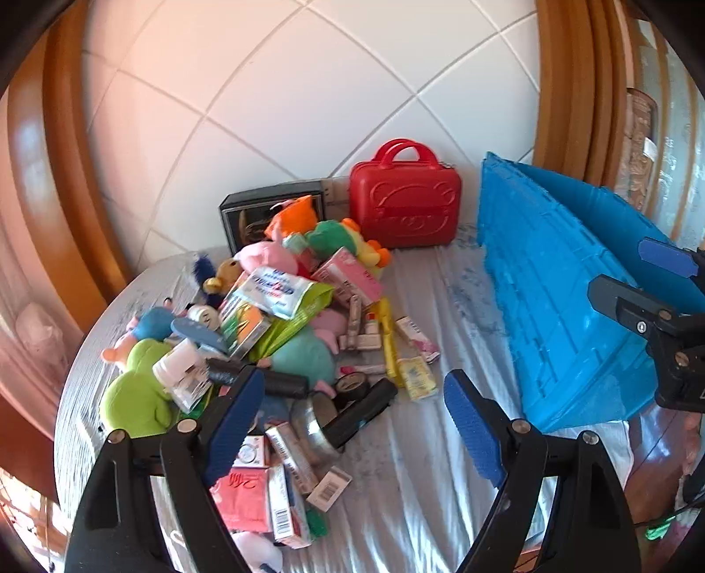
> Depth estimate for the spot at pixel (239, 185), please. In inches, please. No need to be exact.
28
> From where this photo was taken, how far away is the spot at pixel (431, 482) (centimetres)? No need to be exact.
29
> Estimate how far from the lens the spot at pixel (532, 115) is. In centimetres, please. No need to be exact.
62
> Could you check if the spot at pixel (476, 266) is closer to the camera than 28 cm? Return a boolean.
false
